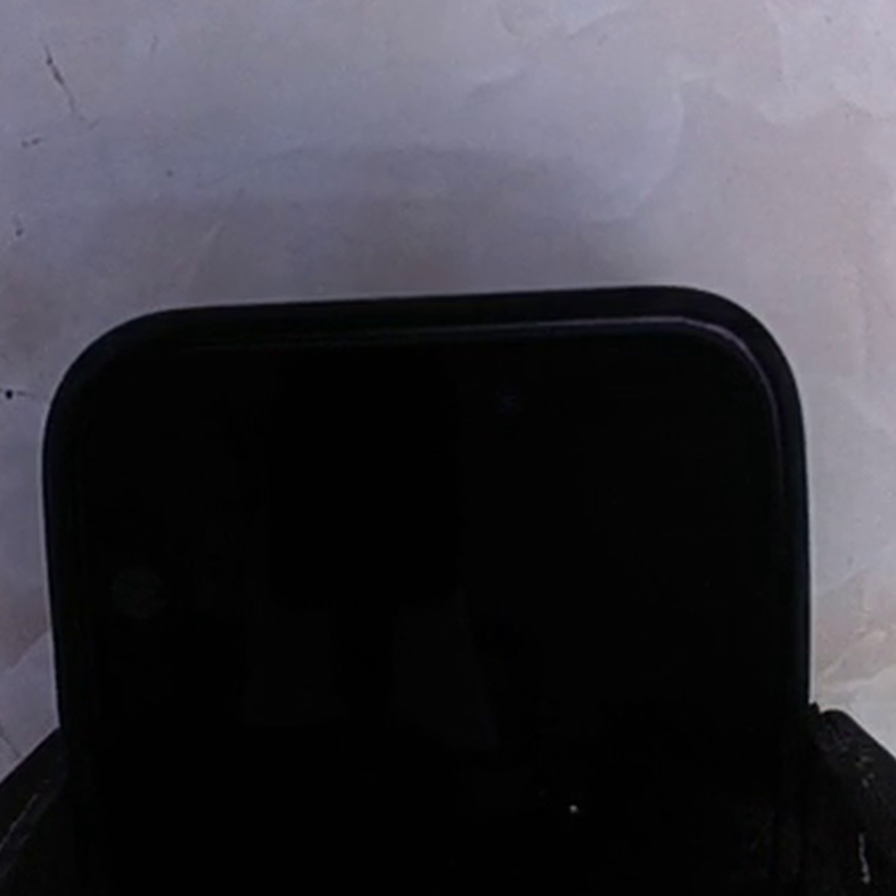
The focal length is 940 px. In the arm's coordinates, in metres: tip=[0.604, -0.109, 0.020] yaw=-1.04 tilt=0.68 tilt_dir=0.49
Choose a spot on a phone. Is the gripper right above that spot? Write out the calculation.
Phone: pixel (429, 590)
Where the gripper would land: (447, 777)
Error right in the picture ≈ -0.002 m
Error up in the picture ≈ 0.022 m
Picture right, in the arm's axes = (cos(yaw), sin(yaw)) = (cos(-1.04), sin(-1.04)) = (0.506, -0.862)
Picture up, in the arm's axes = (-sin(yaw), cos(yaw)) = (0.862, 0.506)
Move = error right * picture right + error up * picture up = -0.002 * (0.506, -0.862) + 0.022 * (0.862, 0.506) = (0.018, 0.013) m
New position = tip + move = (0.604, -0.109) + (0.018, 0.013) = (0.622, -0.096) m
Length of the move = sqrt(0.018^2 + 0.013^2) = 0.022 m
Lined up (within 0.02 m)? 0.022 >= 0.02, so no
